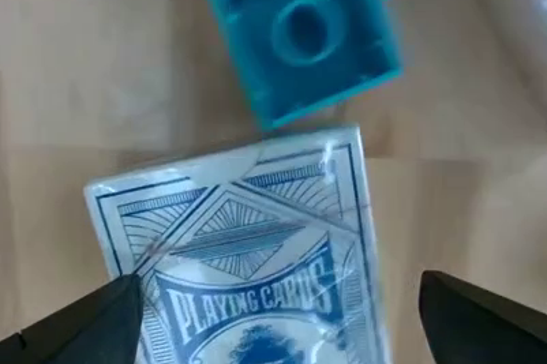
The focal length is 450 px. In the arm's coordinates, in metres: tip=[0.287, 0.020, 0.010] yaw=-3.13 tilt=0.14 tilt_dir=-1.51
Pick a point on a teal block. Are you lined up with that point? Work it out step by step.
Teal block: pixel (307, 41)
Where the gripper would land: (291, 297)
Gap right in the picture ≈ 0.002 m
Gap up in the picture ≈ 0.059 m
Picture right, in the arm's axes = (cos(yaw), sin(yaw)) = (cos(-3.13), sin(-3.13)) = (-1.000, -0.012)
Picture up, in the arm's axes = (-sin(yaw), cos(yaw)) = (0.012, -1.000)
Move = gap right · picture right + gap up · picture up = 0.002 · (-1.000, -0.012) + 0.059 · (0.012, -1.000) = (-0.001, -0.059) m
Goal = tip + move = (0.287, 0.020) + (-0.001, -0.059) = (0.286, -0.039) m
Distance to move = √((-0.001)² + (-0.059)²) = 0.059 m
Lined up (within 0.02 m)? 0.059 ≥ 0.02, so no
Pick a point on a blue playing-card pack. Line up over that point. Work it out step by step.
Blue playing-card pack: pixel (251, 307)
Where the gripper would land: (291, 297)
Gap right in the picture ≈ -0.009 m
Gap up in the picture ≈ -0.003 m
Picture right, in the arm's axes = (cos(yaw), sin(yaw)) = (cos(-3.13), sin(-3.13)) = (-1.000, -0.012)
Picture up, in the arm's axes = (-sin(yaw), cos(yaw)) = (0.012, -1.000)
Move = gap right · picture right + gap up · picture up = -0.009 · (-1.000, -0.012) + (-0.003) · (0.012, -1.000) = (0.009, 0.003) m
Goal = tip + move = (0.287, 0.020) + (0.009, 0.003) = (0.296, 0.023) m
Distance to move = √(0.009² + 0.003²) = 0.009 m
Lined up before the move (within 0.02 m)? 0.009 < 0.02, so yes
